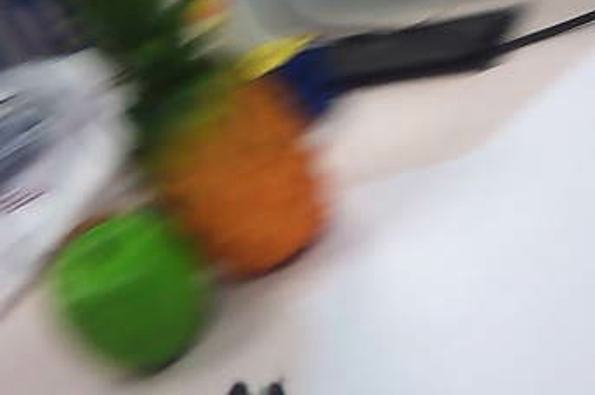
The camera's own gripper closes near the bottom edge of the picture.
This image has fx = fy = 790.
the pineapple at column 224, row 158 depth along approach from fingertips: 27.3 cm
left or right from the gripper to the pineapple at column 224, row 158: left
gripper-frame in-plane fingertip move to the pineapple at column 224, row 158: left by 5.2 cm and down by 16.8 cm
